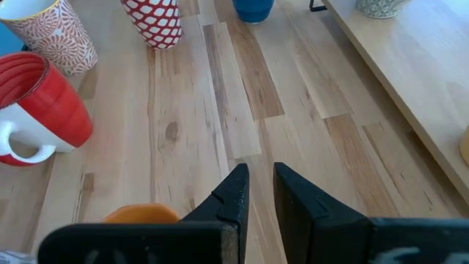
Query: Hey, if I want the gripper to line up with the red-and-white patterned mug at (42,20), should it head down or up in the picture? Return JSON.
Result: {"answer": "up"}
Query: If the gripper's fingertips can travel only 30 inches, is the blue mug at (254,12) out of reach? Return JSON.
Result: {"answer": false}
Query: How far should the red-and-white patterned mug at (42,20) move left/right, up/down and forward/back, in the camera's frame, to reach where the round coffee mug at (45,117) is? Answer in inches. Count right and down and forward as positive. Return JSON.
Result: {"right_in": 2.0, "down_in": 5.1, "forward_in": -2.3}
